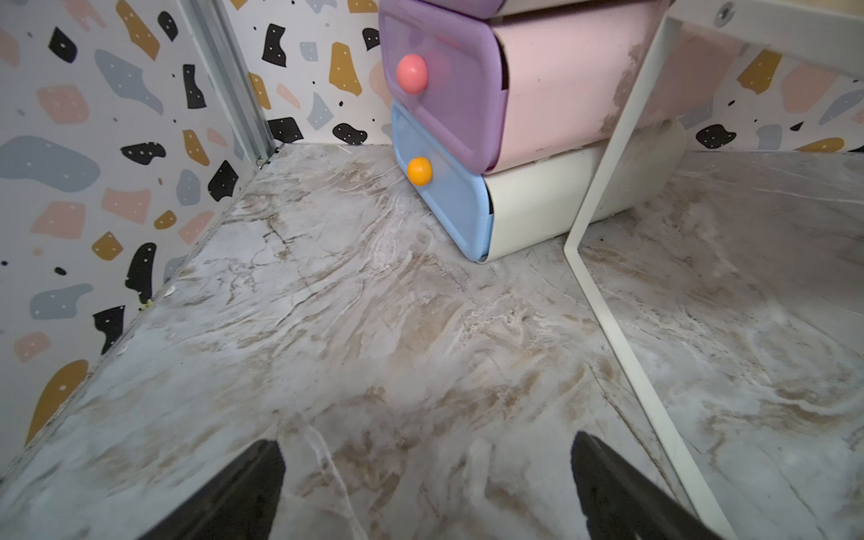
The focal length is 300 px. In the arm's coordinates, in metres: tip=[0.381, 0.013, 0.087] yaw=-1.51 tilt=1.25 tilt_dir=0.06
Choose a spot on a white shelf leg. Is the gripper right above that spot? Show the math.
White shelf leg: at (598, 187)
Spot straight below the gripper: (429, 508)
Offset right in the image ≈ 0.128 m
Offset up in the image ≈ 0.173 m
Image right, in the arm's axes = (cos(yaw), sin(yaw)) = (cos(-1.51), sin(-1.51)) = (0.061, -0.998)
Image up, in the arm's axes = (-sin(yaw), cos(yaw)) = (0.998, 0.061)
Move = offset right × image right + offset up × image up = 0.128 × (0.061, -0.998) + 0.173 × (0.998, 0.061) = (0.180, -0.117) m
Goal = tip + move = (0.381, 0.013) + (0.180, -0.117) = (0.561, -0.104) m
Distance to move = √(0.180² + (-0.117)²) = 0.215 m
Lined up (within 0.02 m)? 0.215 ≥ 0.02, so no
